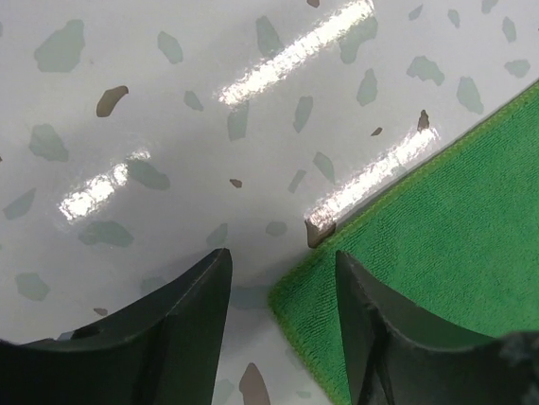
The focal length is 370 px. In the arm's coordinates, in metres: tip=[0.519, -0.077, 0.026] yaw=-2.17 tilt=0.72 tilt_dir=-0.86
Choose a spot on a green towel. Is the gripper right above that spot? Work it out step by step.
Green towel: at (483, 236)
Where the gripper would land: (277, 249)
Gap right in the image: about 0.106 m
Gap up in the image: about 0.000 m
Image right, in the arm's axes = (cos(yaw), sin(yaw)) = (cos(-2.17), sin(-2.17)) = (-0.564, -0.826)
Image up, in the arm's axes = (-sin(yaw), cos(yaw)) = (0.826, -0.564)
Move = gap right * image right + gap up * image up = 0.106 * (-0.564, -0.826) + 0.000 * (0.826, -0.564) = (-0.060, -0.088) m
New position = tip + move = (0.519, -0.077) + (-0.060, -0.088) = (0.459, -0.165) m
Distance to move = sqrt((-0.060)^2 + (-0.088)^2) = 0.107 m
Lined up (within 0.02 m)? 0.107 >= 0.02, so no
